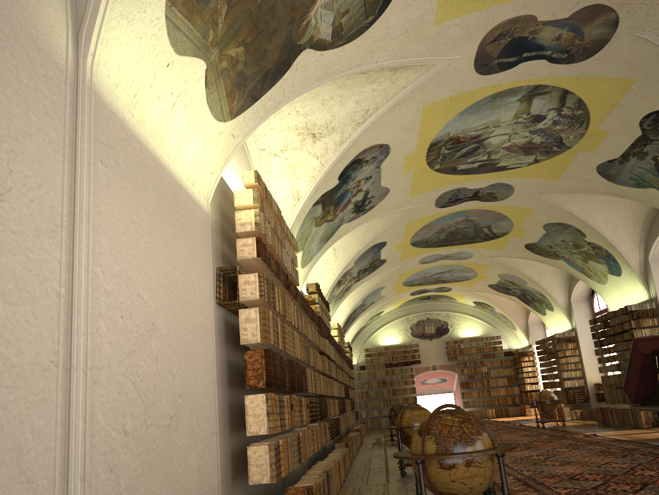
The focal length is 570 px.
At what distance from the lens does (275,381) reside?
7.63 m

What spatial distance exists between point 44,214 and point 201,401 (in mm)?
3137

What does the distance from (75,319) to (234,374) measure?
14.6 feet

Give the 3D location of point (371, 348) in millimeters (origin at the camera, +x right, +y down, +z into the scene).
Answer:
(2630, 5571, 35596)

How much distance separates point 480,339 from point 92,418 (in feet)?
110

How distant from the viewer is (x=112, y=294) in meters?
4.31

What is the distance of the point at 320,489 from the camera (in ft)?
25.0

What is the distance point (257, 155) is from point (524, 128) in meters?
6.61

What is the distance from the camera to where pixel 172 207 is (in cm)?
592

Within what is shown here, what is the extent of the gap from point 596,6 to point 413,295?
82.6ft

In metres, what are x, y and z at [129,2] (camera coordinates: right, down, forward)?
(-1.62, -2.07, 4.62)

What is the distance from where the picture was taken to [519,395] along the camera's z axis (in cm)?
3484

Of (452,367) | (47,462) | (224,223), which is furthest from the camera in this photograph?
(452,367)

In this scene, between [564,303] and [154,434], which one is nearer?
[154,434]

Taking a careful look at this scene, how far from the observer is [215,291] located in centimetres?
757

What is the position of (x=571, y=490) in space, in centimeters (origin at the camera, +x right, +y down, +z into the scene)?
(353, 338, 834)

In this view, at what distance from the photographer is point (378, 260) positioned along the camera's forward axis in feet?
72.7

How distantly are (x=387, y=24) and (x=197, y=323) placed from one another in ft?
17.2

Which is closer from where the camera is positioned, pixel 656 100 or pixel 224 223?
pixel 224 223

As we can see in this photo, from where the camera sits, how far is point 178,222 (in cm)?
605

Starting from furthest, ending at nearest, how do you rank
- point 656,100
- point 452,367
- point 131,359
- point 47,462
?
1. point 452,367
2. point 656,100
3. point 131,359
4. point 47,462

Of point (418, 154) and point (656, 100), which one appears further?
point (418, 154)

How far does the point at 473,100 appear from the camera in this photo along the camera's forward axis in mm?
11930
